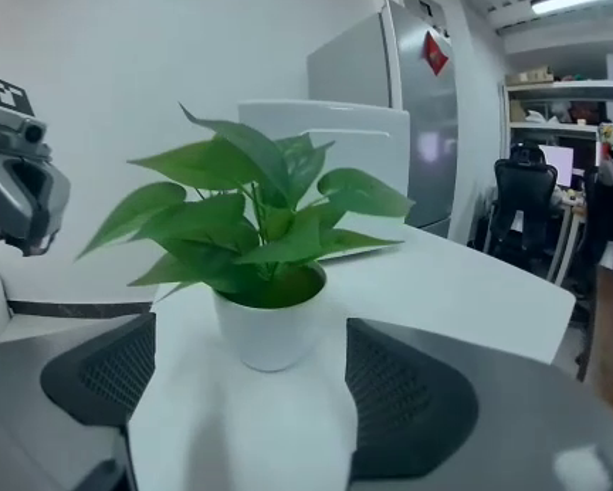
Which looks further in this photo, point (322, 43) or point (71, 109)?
point (322, 43)

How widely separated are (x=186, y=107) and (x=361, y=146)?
0.979 m

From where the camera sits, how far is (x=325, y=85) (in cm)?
89.7

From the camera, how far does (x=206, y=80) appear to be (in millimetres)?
808

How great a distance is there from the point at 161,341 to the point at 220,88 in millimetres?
1149

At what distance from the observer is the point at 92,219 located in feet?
2.556

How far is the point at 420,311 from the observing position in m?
0.260

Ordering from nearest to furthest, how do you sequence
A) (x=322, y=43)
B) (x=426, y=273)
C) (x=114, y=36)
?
(x=426, y=273), (x=114, y=36), (x=322, y=43)

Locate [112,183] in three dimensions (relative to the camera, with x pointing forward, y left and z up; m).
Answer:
(0.774, 0.965, 0.300)

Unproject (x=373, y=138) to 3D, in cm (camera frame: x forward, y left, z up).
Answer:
(32.7, -11.5, 16.7)

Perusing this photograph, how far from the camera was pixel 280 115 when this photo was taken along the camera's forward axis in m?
0.256

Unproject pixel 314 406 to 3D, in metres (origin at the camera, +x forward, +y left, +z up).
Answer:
(0.149, -0.012, -0.121)

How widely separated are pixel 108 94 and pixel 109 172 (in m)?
0.419

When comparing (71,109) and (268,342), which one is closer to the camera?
(268,342)

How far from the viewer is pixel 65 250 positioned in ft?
2.462

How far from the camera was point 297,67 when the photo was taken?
0.973 meters

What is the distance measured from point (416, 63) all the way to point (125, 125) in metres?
1.317

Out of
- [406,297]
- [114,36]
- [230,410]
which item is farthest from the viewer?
[114,36]

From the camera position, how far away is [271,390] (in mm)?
157

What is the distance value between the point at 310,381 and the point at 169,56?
1.341 metres

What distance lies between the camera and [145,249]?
3.171ft

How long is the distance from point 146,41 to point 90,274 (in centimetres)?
137.5

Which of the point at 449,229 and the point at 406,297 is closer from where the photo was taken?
the point at 406,297
